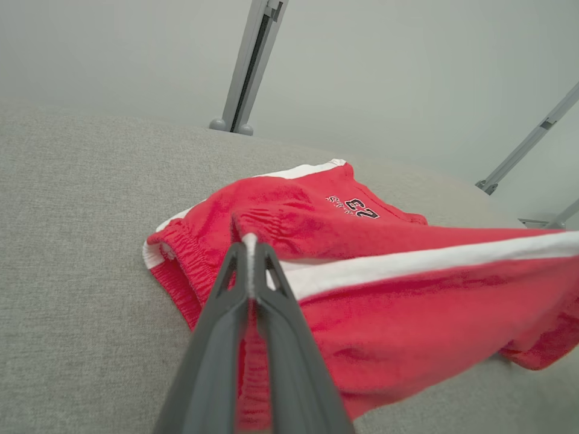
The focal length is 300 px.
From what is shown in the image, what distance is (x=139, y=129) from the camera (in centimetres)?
33.6

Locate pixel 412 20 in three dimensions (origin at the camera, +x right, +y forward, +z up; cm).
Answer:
(27.4, 70.2, 44.2)

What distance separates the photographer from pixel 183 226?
197 millimetres

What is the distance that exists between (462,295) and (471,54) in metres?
0.874

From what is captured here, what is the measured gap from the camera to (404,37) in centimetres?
72.5

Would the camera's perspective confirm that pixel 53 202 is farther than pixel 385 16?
No

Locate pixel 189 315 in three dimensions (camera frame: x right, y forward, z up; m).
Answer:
(-0.063, 0.180, -0.063)

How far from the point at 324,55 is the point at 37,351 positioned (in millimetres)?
744

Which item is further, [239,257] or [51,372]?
[51,372]

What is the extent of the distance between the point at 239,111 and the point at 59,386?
705 mm

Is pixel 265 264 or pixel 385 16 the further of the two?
pixel 385 16

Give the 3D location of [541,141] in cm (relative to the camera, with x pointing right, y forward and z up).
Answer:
(88.2, 111.3, 26.3)

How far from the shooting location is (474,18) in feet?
2.439

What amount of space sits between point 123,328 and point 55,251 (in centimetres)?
7.4

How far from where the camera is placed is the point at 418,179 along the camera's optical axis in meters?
0.540

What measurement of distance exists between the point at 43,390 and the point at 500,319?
0.241 m

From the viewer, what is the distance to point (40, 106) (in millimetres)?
304

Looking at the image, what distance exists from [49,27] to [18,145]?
0.424 metres

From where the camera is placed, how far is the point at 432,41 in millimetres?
753

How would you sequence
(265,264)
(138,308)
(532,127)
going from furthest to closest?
(532,127) > (138,308) > (265,264)

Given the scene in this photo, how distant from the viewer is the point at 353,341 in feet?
0.453

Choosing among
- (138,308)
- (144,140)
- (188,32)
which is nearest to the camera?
(138,308)

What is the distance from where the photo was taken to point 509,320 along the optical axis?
0.554 feet
